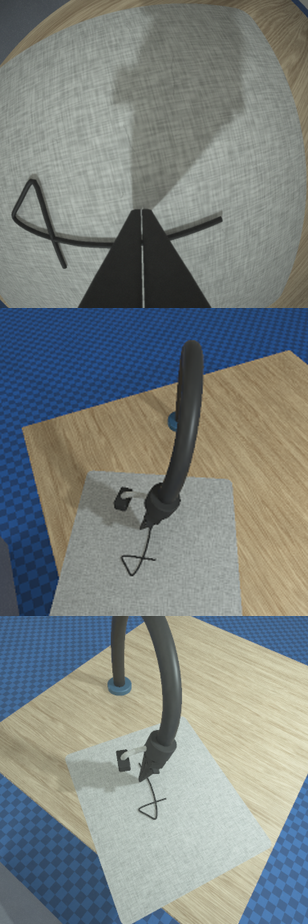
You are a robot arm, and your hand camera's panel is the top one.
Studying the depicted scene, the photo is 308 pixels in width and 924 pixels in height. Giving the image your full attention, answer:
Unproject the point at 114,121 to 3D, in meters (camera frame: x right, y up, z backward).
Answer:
(-0.027, 0.023, -0.103)

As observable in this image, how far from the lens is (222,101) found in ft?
0.350

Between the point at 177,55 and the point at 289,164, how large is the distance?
0.142 metres

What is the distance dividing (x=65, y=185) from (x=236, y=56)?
7.10 inches

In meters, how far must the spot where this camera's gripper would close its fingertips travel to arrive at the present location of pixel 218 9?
0.213

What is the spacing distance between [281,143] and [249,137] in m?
0.041

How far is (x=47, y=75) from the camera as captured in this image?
3.95 inches

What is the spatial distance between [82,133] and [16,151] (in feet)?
0.232

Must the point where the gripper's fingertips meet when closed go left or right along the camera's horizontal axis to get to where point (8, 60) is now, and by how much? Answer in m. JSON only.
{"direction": "left", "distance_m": 0.155}

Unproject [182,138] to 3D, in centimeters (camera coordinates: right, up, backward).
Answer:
(2.0, 1.1, -10.5)

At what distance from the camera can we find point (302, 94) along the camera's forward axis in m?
0.112

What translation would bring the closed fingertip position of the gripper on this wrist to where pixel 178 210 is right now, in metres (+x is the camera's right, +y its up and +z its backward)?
(0.026, -0.001, -0.004)

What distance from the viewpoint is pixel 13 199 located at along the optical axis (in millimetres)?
99

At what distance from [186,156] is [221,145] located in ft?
0.092

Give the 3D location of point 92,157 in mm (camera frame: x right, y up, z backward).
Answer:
(-43, -2, -103)

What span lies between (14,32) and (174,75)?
489 millimetres

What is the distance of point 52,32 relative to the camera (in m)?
0.100

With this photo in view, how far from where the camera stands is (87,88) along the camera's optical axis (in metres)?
0.102

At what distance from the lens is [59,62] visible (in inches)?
3.97

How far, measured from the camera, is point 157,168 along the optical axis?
0.105 meters

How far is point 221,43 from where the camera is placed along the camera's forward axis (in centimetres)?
10.7
